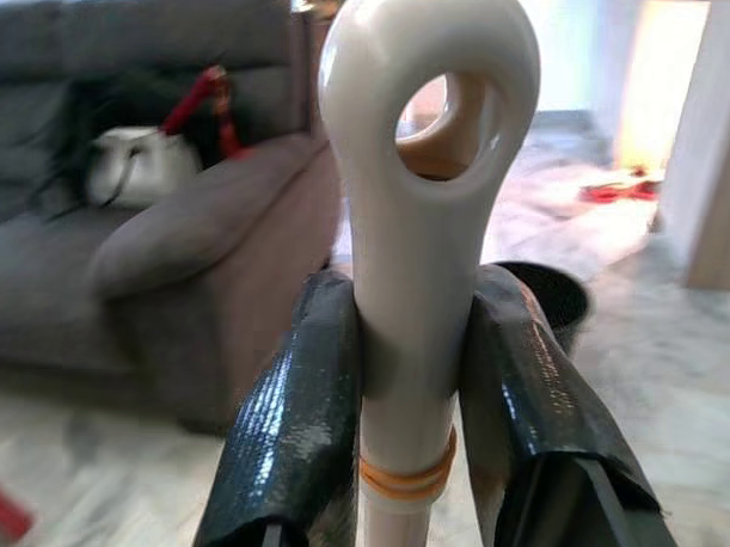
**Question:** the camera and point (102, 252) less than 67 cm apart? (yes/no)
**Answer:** No

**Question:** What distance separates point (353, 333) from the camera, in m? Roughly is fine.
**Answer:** 0.07 m

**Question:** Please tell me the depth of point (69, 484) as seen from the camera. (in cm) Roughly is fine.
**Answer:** 104 cm

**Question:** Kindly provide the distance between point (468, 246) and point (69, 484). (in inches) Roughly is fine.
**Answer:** 49 in

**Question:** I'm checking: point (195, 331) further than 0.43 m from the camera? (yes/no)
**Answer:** Yes

